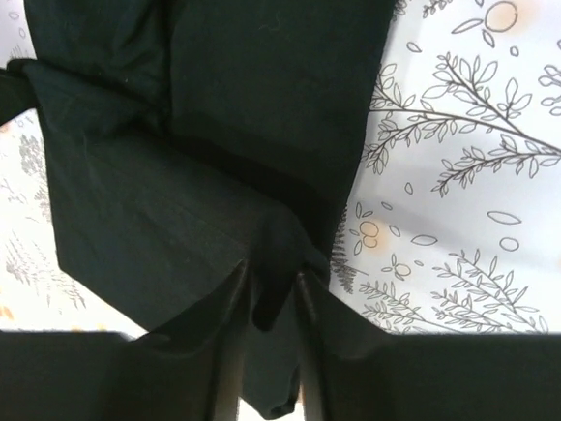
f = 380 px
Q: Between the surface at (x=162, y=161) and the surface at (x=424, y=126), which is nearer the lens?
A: Looks like the surface at (x=424, y=126).
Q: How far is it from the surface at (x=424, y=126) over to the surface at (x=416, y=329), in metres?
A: They're about 0.098 m apart.
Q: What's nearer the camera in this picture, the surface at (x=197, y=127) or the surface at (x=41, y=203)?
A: The surface at (x=197, y=127) is the nearer one.
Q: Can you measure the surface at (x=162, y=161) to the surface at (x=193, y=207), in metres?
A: It's about 0.035 m.
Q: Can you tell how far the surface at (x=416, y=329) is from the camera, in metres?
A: I'd estimate 0.184 m.
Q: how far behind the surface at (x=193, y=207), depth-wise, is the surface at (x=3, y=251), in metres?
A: Roughly 0.249 m farther from the camera.
